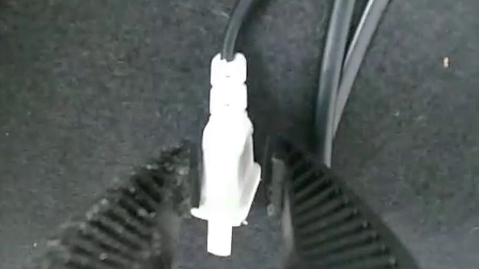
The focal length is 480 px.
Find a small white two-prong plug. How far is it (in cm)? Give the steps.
Position in the image: (229, 168)
Edge pixels: (202, 151), (254, 158)
Apparent span = √((254 − 202)² + (158 − 151)²) = 52 px
Real span ≈ 1.4 cm
Distance = focal length × real span ÷ apparent span = 480 × 1.4 ÷ 52 = 12.9 cm
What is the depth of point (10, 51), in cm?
12.2
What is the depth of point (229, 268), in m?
0.157
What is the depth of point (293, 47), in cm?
11.8
